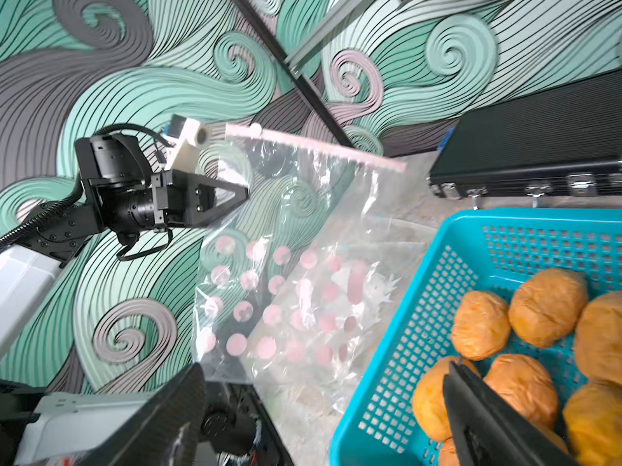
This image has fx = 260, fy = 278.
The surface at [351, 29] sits 24.5 inches from the camera.
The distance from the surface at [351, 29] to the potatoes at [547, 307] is 25.9 inches.
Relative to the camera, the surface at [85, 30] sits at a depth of 23.2 inches.
